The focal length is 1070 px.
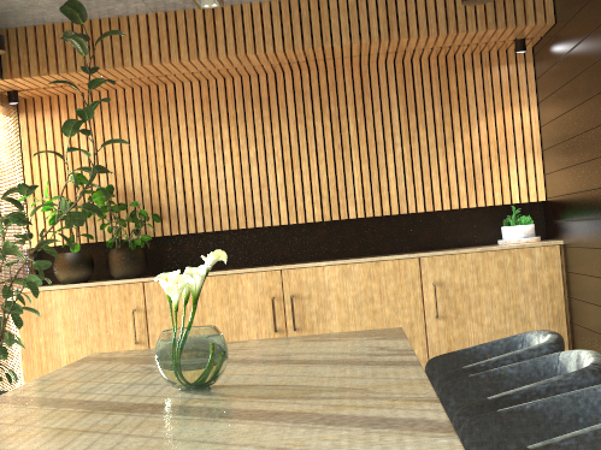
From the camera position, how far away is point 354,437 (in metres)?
2.92

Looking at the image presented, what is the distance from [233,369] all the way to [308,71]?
19.3ft

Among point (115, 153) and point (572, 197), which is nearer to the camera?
point (572, 197)

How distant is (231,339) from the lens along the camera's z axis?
945 centimetres

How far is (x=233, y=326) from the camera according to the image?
9.45 metres

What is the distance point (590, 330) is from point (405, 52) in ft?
9.88

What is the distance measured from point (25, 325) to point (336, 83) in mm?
3667

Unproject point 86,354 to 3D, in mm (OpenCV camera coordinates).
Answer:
(-1918, 1159, 9513)

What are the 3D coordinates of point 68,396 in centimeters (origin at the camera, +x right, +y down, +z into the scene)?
(-95, 70, 436)

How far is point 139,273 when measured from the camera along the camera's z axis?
31.9 feet

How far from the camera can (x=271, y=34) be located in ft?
29.3

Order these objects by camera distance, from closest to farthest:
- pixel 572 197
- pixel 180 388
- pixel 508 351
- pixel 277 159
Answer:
1. pixel 180 388
2. pixel 508 351
3. pixel 572 197
4. pixel 277 159

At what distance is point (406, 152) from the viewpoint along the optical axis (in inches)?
393

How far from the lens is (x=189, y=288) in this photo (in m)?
4.28

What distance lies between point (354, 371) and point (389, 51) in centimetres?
551

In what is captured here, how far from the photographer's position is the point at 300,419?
3.29m

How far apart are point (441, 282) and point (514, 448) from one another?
230 inches

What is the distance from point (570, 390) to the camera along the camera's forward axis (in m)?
3.86

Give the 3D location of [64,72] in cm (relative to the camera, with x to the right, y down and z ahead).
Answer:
(-199, -128, 901)

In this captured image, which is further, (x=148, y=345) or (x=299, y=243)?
(x=299, y=243)

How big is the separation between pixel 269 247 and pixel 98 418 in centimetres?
659

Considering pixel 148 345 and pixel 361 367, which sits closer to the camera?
pixel 361 367

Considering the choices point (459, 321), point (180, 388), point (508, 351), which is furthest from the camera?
point (459, 321)
